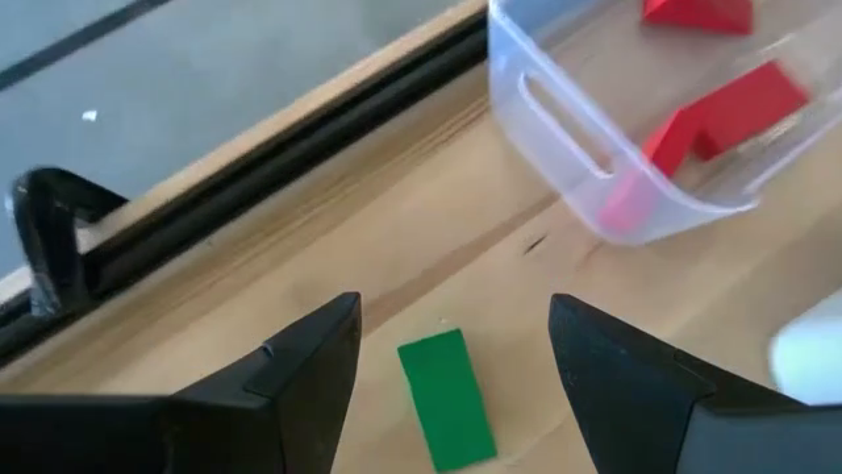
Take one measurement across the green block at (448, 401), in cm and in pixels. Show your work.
True size ≈ 3.1 cm
Edge pixels: (418, 411), (479, 392)
Size in the image = √((479 − 418)² + (411 − 392)²) = 64 px
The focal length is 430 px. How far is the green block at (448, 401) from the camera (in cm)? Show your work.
Distance from the camera = focal length × true size ÷ size in the image = 430 × 3.1 ÷ 64 = 20.8 cm
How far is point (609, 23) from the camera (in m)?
0.261
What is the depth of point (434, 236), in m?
0.229
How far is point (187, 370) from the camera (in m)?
0.215
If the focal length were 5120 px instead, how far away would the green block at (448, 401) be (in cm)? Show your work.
Distance from the camera = focal length × true size ÷ size in the image = 5120 × 3.1 ÷ 64 = 248.0 cm
